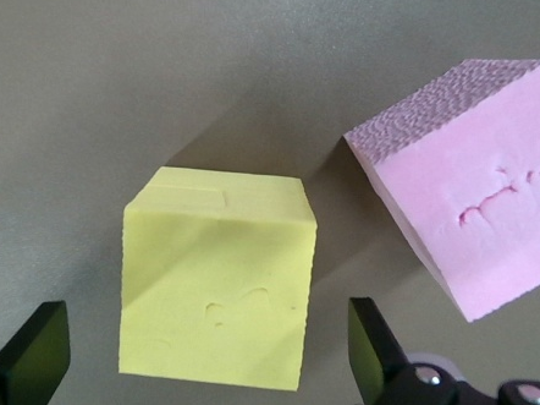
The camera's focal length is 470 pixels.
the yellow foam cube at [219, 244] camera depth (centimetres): 15.1
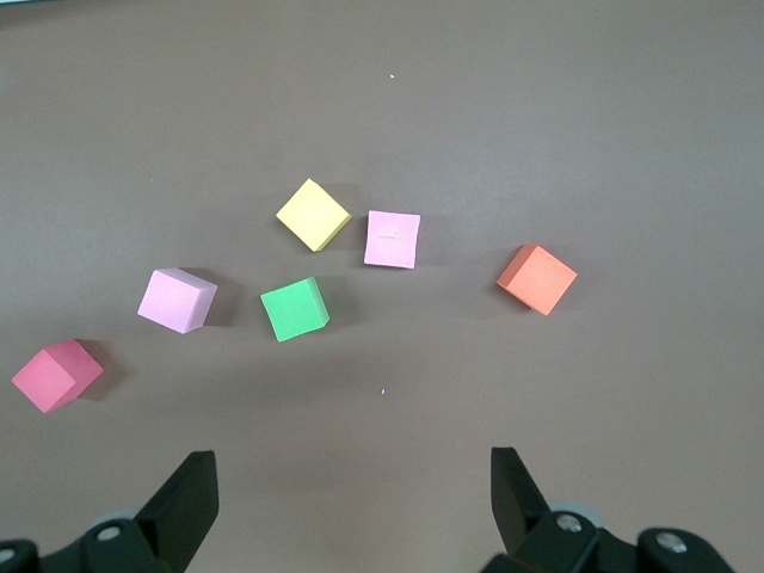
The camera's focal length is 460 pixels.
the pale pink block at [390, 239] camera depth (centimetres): 54.2
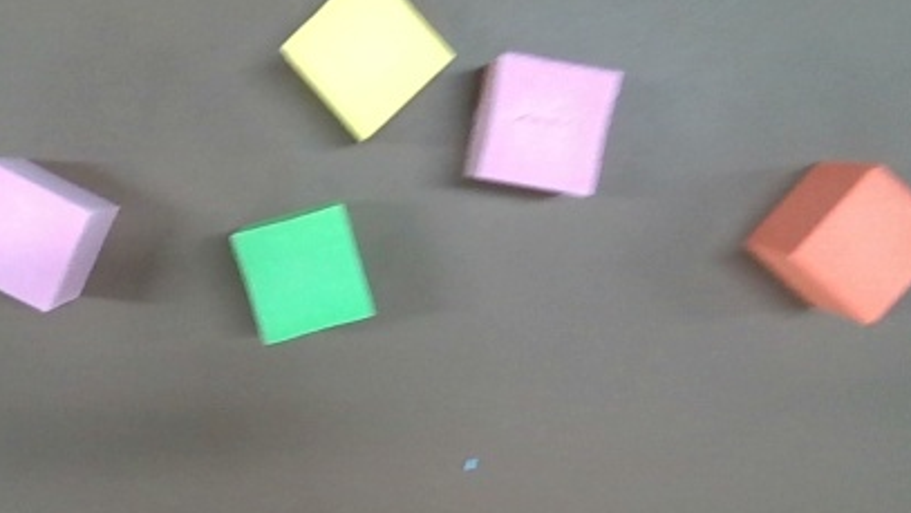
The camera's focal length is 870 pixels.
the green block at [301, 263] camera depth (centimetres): 44.9
